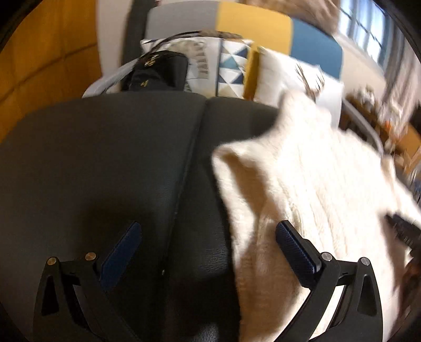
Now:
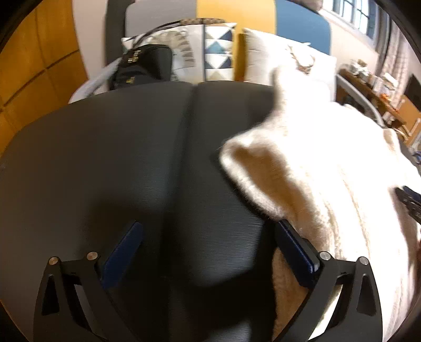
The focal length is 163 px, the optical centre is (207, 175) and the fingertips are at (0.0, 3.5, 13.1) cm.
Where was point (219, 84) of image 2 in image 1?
[230, 101]
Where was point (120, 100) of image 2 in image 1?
[132, 101]
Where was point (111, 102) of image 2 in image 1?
[123, 102]
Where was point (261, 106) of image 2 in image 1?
[262, 125]
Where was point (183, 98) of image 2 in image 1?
[193, 109]
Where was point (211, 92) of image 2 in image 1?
[221, 108]
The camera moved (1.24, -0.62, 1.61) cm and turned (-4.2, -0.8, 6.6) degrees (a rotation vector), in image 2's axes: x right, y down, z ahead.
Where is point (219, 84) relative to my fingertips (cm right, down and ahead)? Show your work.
In image 1: (230, 101)
Lens distortion: too large to triangulate
Depth ≈ 22.8 cm
Right of the camera ≈ 1.9 cm
Down from the camera ≈ -14.5 cm
Offset = (right, down, depth) - fingertips = (1.9, -14.5, 22.8) - (0.0, 3.5, 13.1) = (1.9, -18.0, 9.7) cm
Would the fingertips close on that exact spot? no
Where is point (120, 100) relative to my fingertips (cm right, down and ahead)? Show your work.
In image 1: (132, 101)
Lens distortion: too large to triangulate
Depth ≈ 21.5 cm
Right of the camera ≈ -14.1 cm
Down from the camera ≈ -12.3 cm
Offset = (right, down, depth) - fingertips = (-14.1, -12.3, 21.5) - (0.0, 3.5, 13.1) = (-14.1, -15.8, 8.4) cm
Would the fingertips close on that exact spot? no
